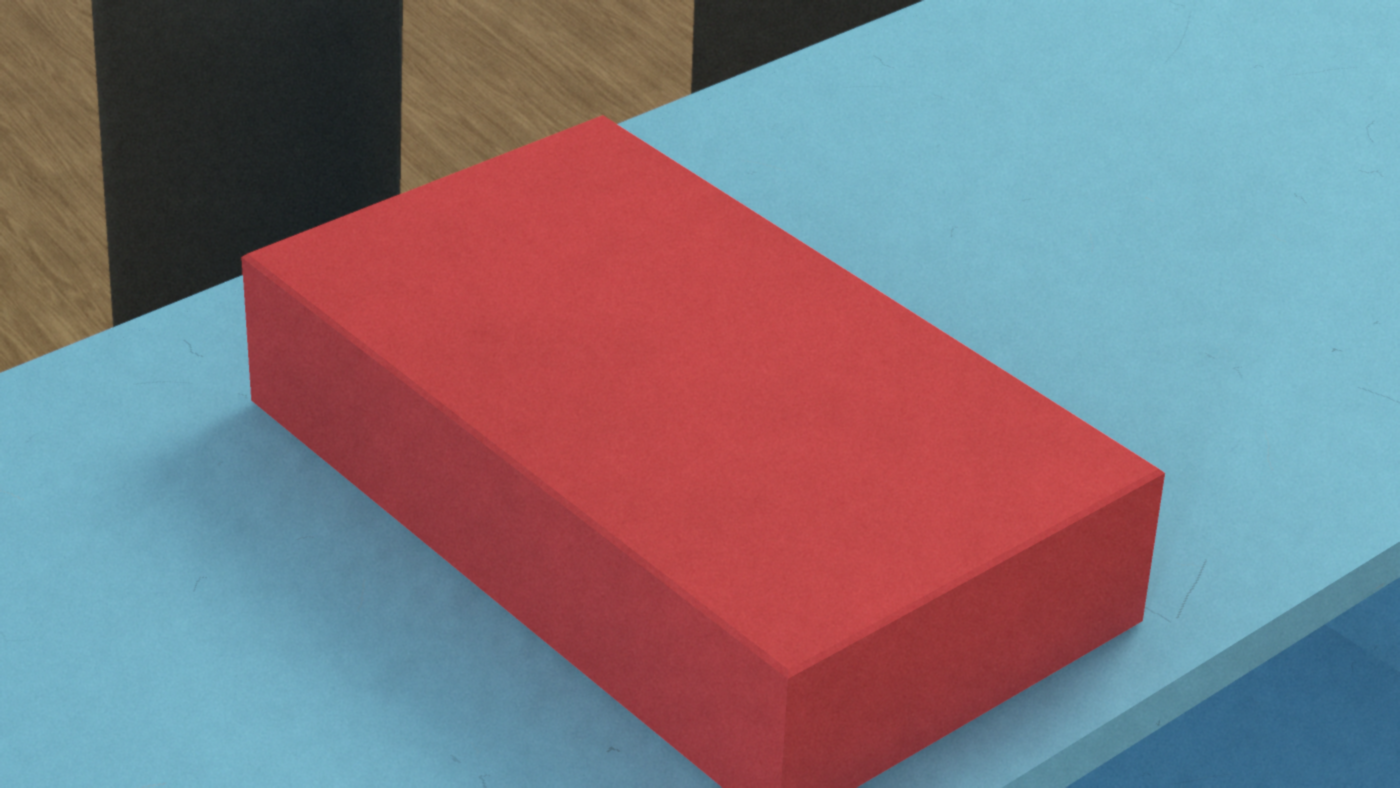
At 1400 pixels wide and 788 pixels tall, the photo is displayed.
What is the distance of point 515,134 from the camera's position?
2820 mm

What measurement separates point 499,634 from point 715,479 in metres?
0.05

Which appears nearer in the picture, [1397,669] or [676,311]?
[676,311]

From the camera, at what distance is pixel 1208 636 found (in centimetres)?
49.7

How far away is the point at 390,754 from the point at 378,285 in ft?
0.30

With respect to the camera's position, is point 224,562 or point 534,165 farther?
point 534,165

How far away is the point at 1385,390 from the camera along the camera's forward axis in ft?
1.83

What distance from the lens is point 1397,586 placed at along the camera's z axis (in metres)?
0.80

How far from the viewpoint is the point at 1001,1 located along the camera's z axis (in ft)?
2.23

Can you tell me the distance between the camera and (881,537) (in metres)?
0.46

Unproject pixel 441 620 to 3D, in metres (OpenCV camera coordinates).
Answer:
(-0.043, 0.037, 0.494)

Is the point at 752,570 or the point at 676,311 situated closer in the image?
the point at 752,570

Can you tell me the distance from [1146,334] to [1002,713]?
0.12m

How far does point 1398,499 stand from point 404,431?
17.6 centimetres

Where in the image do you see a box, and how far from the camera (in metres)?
(701,456), 0.479 metres

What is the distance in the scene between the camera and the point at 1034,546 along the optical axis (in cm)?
46.5

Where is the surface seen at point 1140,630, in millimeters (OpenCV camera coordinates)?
(73, 39, 498)

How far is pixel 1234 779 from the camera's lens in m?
0.78
